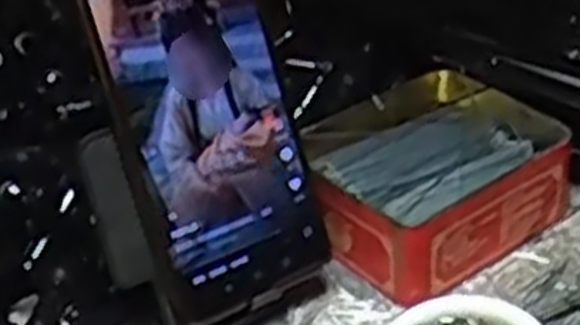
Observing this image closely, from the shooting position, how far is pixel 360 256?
51.2cm

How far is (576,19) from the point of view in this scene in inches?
21.10

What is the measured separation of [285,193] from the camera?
0.489 m

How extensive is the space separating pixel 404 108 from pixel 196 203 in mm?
167

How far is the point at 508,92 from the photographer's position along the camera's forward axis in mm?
556

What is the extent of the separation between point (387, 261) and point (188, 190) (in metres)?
0.100

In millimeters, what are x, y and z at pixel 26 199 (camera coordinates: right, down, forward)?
(-118, 17, 506)

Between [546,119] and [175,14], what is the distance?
204 mm

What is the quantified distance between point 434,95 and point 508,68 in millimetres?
64

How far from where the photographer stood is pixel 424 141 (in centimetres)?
57.2

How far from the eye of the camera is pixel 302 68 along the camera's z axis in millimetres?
599

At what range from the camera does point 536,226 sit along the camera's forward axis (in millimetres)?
538

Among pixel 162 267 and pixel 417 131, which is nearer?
pixel 162 267

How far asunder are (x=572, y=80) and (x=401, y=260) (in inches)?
5.16

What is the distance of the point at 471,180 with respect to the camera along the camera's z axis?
53.5cm

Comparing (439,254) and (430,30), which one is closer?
(439,254)

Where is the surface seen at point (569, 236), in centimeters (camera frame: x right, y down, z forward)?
(14.4, 3.8, 53.9)

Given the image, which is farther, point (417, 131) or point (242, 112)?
point (417, 131)

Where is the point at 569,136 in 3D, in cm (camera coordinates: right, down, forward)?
(14.2, -1.3, 53.0)

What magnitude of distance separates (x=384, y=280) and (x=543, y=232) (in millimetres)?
97

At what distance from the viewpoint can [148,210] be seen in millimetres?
464
